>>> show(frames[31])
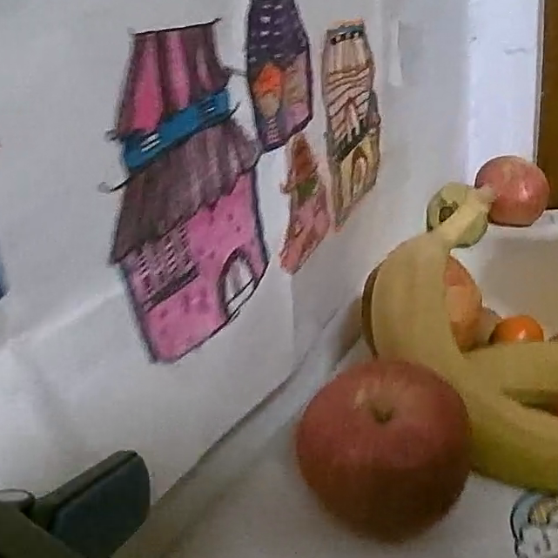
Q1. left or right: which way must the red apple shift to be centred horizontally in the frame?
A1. Left.

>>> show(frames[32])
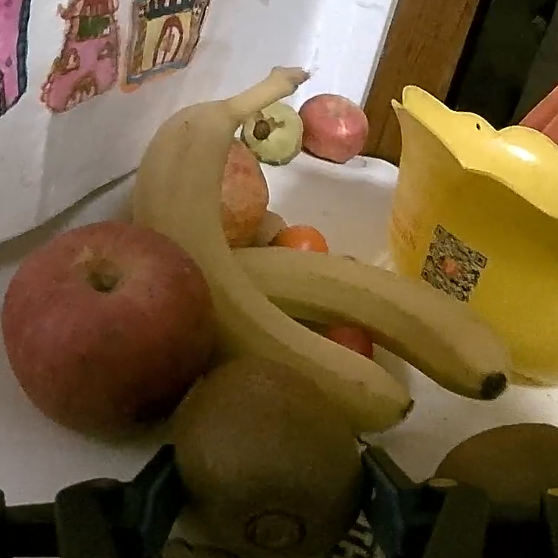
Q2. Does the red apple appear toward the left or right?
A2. Left.

